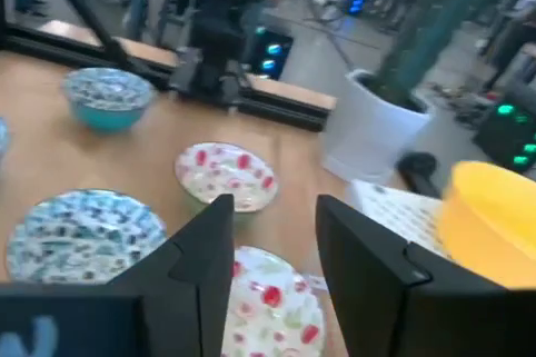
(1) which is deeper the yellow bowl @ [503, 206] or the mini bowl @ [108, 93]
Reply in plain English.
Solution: The mini bowl is further away.
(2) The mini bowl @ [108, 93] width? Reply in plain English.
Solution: Approximately 115 mm.
